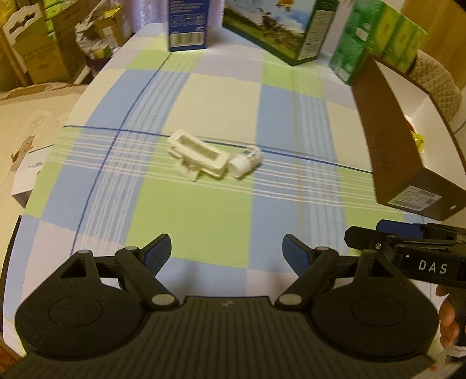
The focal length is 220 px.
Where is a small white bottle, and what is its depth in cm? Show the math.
Location: (245, 161)
Endpoints: (229, 172), (261, 151)
Size in pixels = sqrt((261 - 229)^2 + (172 - 151)^2) = 38 px
Actual size: about 5.4 cm
Distance from the camera = focal length * actual size / size in pixels = 220 * 5.4 / 38 = 31.3 cm
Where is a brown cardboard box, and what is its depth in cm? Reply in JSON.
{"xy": [387, 137], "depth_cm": 30.2}
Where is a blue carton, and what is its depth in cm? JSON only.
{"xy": [188, 23], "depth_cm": 37.8}
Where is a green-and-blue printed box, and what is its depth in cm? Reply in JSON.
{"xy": [279, 26], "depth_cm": 40.7}
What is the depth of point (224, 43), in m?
0.478
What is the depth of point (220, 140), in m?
0.327
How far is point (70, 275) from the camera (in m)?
0.069
